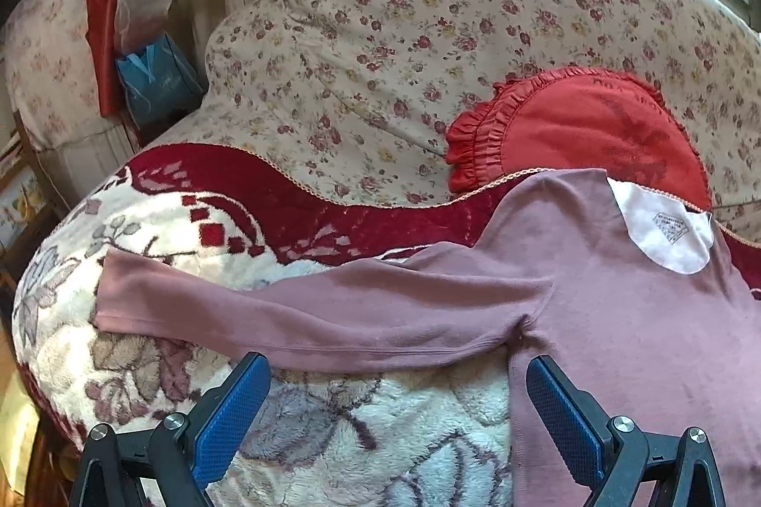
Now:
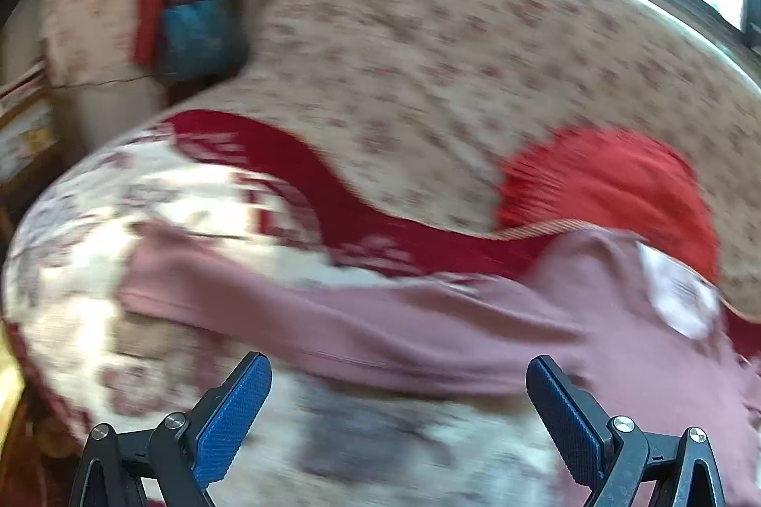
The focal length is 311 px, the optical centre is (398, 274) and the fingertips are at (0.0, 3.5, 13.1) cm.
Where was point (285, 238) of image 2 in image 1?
[231, 246]
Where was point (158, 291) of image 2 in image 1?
[123, 311]
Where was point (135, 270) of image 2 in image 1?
[103, 296]
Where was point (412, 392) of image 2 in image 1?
[348, 373]
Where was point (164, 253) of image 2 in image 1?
[124, 277]
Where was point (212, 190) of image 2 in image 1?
[163, 215]
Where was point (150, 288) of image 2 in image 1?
[117, 309]
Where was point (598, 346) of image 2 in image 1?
[562, 299]
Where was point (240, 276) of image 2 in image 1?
[191, 286]
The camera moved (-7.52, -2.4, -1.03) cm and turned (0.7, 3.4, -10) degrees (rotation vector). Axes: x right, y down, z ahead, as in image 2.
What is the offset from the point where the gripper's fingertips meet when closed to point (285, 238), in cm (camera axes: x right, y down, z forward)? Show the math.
Match in image 1: (231, 246)
Lens distortion: too large to triangulate
Estimated depth ~ 31.7 cm
Right of the camera ~ -12.2 cm
Down from the camera ~ -3.9 cm
Offset = (right, down, depth) - fingertips = (-12.2, -3.9, 31.7) - (0.0, 3.5, 13.1) = (-12.2, -7.4, 18.6) cm
If I closed now, would that point be between the fingertips? no
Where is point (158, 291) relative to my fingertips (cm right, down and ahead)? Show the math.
Match in image 1: (123, 311)
Lens distortion: too large to triangulate
Estimated depth ~ 20.3 cm
Right of the camera ~ -20.1 cm
Down from the camera ~ 1.4 cm
Offset = (right, down, depth) - fingertips = (-20.1, 1.4, 20.3) - (0.0, 3.5, 13.1) = (-20.1, -2.1, 7.2) cm
If I closed now, would that point be between the fingertips? no
